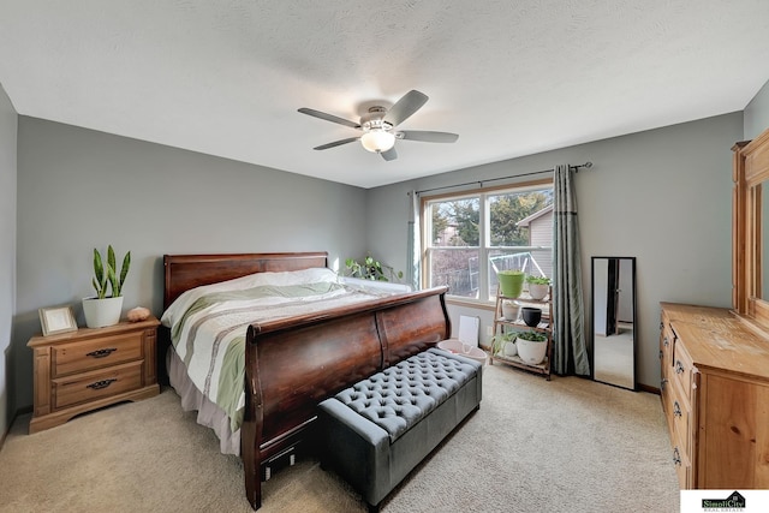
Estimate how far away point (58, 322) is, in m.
2.395
